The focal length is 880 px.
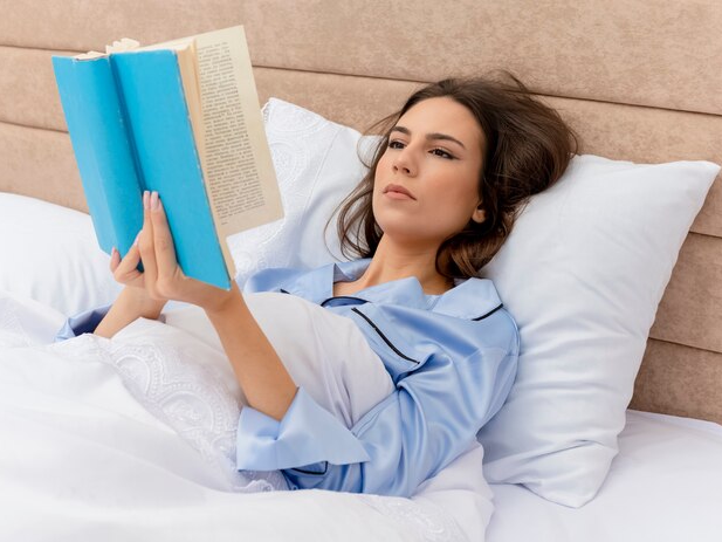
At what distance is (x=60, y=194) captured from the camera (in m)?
2.26

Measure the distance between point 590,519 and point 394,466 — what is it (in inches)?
12.2

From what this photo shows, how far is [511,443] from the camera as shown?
1.38m

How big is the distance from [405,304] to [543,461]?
0.32m

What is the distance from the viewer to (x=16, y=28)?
225 cm

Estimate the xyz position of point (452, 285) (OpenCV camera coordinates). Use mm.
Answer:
(161, 25, 1547)

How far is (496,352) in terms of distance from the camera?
1.33 meters

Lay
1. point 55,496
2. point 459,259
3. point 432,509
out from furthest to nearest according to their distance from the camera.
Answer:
point 459,259
point 432,509
point 55,496

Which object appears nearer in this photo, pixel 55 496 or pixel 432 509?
pixel 55 496

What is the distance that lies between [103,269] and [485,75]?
83 centimetres

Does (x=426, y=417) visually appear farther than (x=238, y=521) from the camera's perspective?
Yes

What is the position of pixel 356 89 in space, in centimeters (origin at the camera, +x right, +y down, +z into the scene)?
(-1, -37, 179)

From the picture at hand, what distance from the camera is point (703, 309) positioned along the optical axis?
4.84 ft

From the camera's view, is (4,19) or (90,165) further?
(4,19)

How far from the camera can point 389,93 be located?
1753 millimetres

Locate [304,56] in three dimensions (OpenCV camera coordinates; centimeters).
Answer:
(-12, -45, 185)

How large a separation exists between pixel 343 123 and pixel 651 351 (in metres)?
0.76

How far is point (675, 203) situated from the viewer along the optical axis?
138 centimetres

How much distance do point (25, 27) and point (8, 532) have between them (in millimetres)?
1723

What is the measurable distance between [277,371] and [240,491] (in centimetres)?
15

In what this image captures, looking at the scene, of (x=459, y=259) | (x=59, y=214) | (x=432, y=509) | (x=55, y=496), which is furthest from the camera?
(x=59, y=214)

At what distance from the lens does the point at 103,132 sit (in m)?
0.97

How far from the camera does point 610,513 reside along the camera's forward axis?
4.18ft
